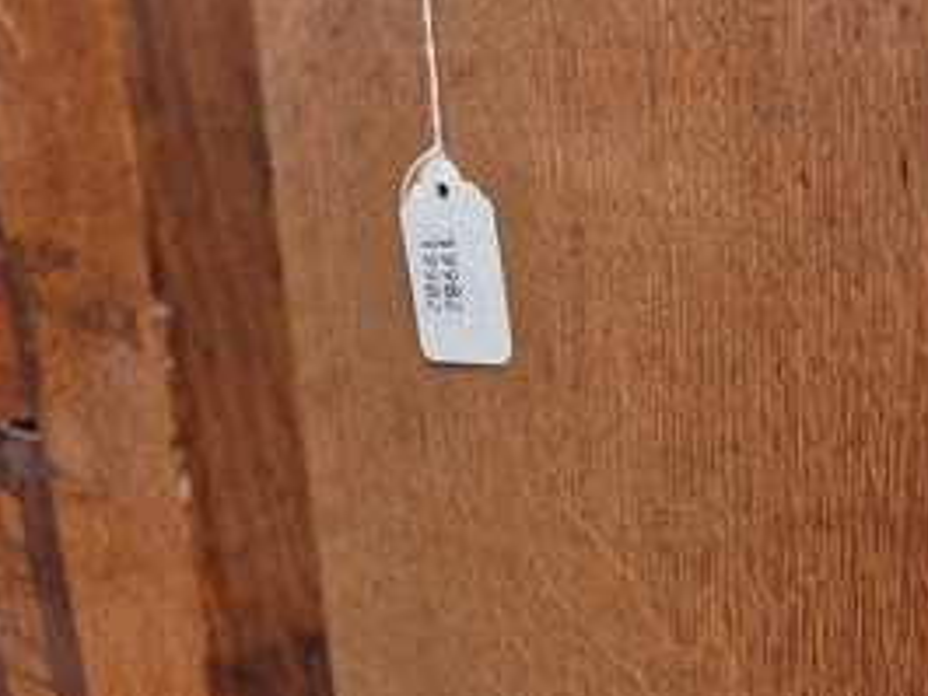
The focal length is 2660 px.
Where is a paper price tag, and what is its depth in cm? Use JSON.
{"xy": [453, 267], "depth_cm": 43.4}
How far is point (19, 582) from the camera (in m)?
0.30
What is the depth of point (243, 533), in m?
0.28
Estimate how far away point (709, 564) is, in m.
0.42
